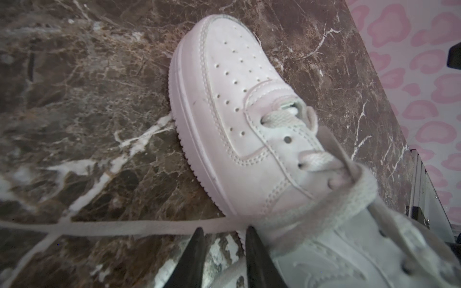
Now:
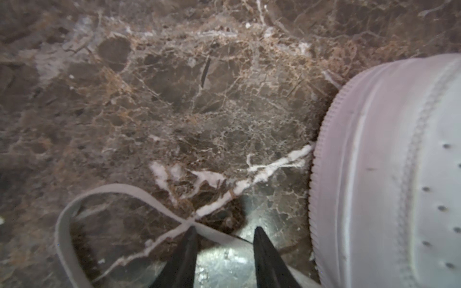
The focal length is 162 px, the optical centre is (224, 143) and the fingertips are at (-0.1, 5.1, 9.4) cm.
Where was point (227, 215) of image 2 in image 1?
[111, 196]
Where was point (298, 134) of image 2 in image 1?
[160, 103]
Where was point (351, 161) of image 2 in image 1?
[186, 105]
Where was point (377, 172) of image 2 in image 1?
[197, 101]
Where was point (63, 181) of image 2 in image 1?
out of view
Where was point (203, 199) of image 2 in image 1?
[73, 192]
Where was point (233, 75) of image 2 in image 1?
[69, 65]
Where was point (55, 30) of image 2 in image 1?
out of view
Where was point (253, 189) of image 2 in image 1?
[132, 162]
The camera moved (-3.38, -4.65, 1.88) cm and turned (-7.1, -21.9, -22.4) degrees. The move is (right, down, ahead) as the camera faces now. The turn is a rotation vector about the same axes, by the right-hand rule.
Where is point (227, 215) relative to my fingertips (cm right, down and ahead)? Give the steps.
In image 1: (111, 196)
Lens distortion: small
Without the rotation = (111, 196) rotated by (7.1, 21.9, 22.4) degrees = (181, 140)
Shift in y = 140 - 215 = -75 px
Pixels from centre = 140 - 143 = -3 px
Depth = (focal length × move down - pixels from centre × move ahead) / shift = (162 × (-4.65) - (-3) × 1.88) / (-75) = (-753.3 - (-5.64)) / (-75) = -747.66 / (-75) = 10.0 cm
Right of the camera ≈ 0.2 cm
Down from the camera ≈ 4.1 cm
From the fingertips = (right, down, depth) - fingertips = (0.2, 4.1, 10.0) - (-0.1, 5.1, 9.4) = (0.3, -1.0, 0.6) cm
Between the fingers? maybe
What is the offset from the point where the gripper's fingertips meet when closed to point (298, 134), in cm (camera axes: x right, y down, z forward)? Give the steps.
In image 1: (160, 103)
Lens distortion: small
Without the rotation = (160, 103) rotated by (7.1, 21.9, 22.4) degrees = (246, 74)
Shift in y = 74 - 134 = -60 px
Pixels from centre = 74 - 143 = -69 px
Depth = (focal length × move down - pixels from centre × move ahead) / shift = (162 × (-4.65) - (-69) × 1.88) / (-60) = (-753.3 - (-129.72)) / (-60) = -623.58 / (-60) = 10.4 cm
Right of the camera = (x - centre x) × depth / focal length = (298 - 224) × 10.4 / 162 = 4.8 cm
Down from the camera = (y - centre y) × depth / focal length = (134 - 143) × 10.4 / 162 = -0.6 cm
From the fingertips = (right, down, depth) - fingertips = (4.8, -0.6, 10.4) - (-0.1, 5.1, 9.4) = (4.9, -5.7, 1.0) cm
Between the fingers? no
